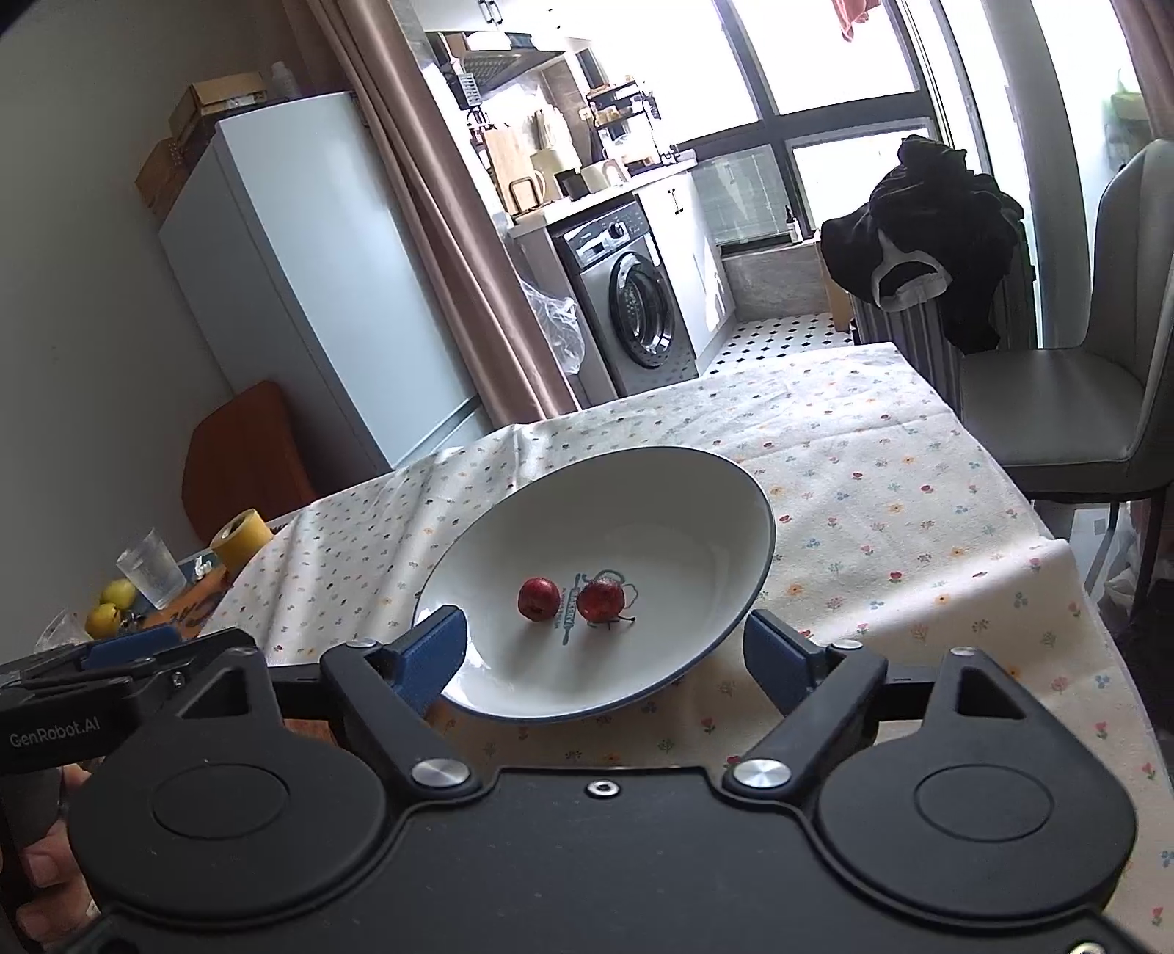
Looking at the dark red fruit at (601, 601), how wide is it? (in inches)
1 in.
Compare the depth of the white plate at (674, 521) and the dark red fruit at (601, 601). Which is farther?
The white plate.
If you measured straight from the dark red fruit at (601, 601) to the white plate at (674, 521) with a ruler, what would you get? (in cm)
8 cm.
